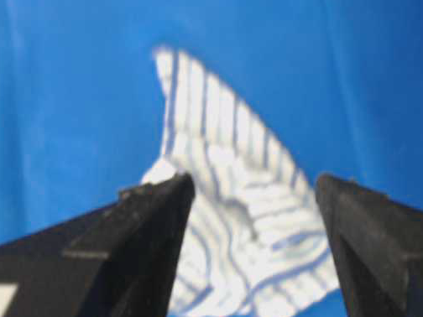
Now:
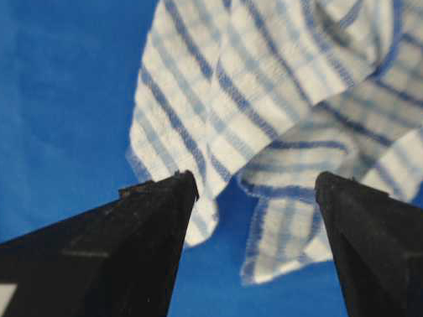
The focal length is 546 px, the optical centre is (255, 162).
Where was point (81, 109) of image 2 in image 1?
[89, 179]
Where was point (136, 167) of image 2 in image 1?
hidden
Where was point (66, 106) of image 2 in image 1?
[79, 177]
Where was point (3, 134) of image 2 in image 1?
[36, 195]
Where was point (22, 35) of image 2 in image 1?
[52, 132]
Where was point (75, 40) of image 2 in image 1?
[87, 136]
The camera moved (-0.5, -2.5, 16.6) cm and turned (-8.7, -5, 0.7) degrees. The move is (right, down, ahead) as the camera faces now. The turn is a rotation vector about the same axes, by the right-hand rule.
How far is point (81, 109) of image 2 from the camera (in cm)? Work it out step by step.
In image 1: (89, 179)
Lens distortion: small
Corrected for the turn = (89, 179) rotated by (8.7, 5, -0.7) degrees = (139, 98)
Shift in x = 139 - 81 = 58 px
Pixels from centre = 139 - 255 = -116 px
Depth = (focal length * move right - pixels from centre * move ahead) / shift = (546 * (-0.5) - (-116) * 16.6) / 58 = (-273 - (-1925.6)) / 58 = 1652.6 / 58 = 28.5 cm
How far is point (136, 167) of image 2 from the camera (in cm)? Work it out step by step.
In image 1: hidden, so can't triangulate
Depth by eye: about 28.7 cm
